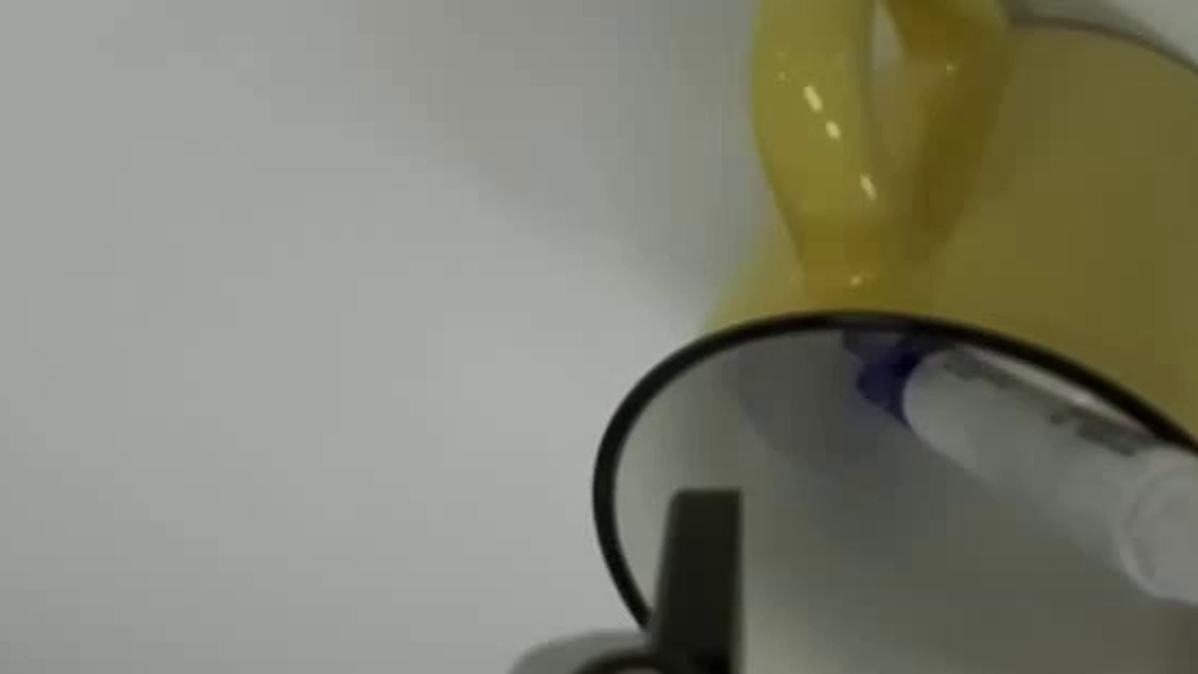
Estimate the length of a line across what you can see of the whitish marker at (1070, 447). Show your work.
Physical size: about 1.5 cm
Endpoints: (1031, 507), (1096, 410)
Size in the image = sqrt((1096 - 1031)^2 + (507 - 410)^2) = 117 px
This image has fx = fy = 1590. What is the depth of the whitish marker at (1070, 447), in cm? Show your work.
Depth = focal length * physical size / size in the image = 1590 * 1.5 / 117 = 20.4 cm
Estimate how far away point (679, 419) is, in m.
0.228
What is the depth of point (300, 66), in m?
0.306
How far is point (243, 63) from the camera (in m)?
0.310
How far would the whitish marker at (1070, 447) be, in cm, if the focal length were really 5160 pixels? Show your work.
Depth = focal length * physical size / size in the image = 5160 * 1.5 / 117 = 66.2 cm
